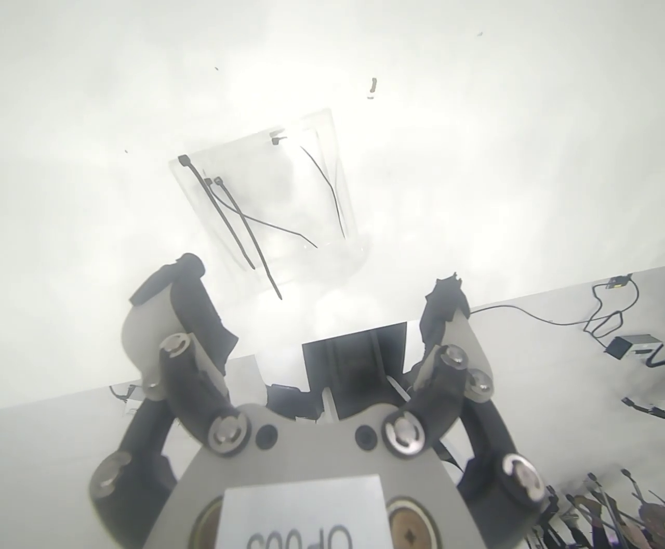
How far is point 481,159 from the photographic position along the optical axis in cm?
19.0

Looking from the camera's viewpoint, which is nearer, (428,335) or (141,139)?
(428,335)

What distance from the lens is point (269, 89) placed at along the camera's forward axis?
0.496 feet

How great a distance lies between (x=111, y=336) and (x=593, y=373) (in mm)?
2492

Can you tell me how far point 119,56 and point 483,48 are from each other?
0.231 meters

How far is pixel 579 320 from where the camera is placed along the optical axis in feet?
4.248

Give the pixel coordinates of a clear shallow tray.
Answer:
(333,157)

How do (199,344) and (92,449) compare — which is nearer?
(199,344)

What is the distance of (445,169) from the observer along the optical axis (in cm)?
19.0

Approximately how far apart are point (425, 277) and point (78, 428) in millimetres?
1705

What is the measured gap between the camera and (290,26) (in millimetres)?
140

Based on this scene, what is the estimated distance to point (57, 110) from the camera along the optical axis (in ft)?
0.463

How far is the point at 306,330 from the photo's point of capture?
0.791 feet

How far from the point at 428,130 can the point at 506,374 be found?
1779 mm

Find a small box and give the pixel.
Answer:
(630,343)

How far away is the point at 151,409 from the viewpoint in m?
0.077

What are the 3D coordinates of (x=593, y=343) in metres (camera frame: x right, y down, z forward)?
(1.659, 0.432, 1.405)

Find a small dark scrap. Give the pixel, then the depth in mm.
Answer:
(372,89), 159 mm

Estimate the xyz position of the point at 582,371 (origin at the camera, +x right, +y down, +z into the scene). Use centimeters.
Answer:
(172.2, 65.0, 151.6)

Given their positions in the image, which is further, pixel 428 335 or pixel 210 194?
pixel 210 194
